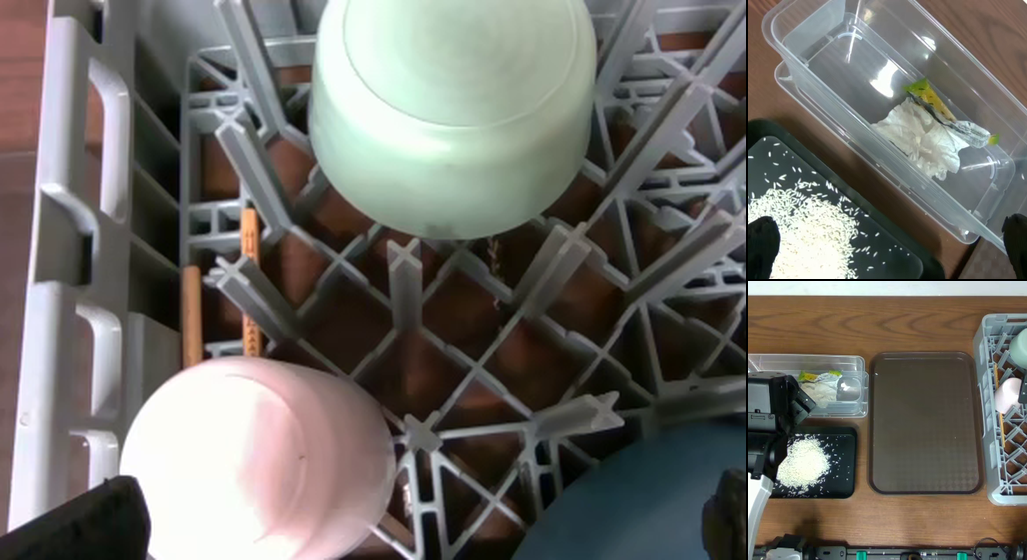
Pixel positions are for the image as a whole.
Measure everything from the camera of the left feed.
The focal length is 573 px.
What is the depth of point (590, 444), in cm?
23.9
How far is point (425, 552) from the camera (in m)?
0.226
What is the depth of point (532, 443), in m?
0.235
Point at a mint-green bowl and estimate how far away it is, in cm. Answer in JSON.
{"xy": [449, 106], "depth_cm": 18.8}
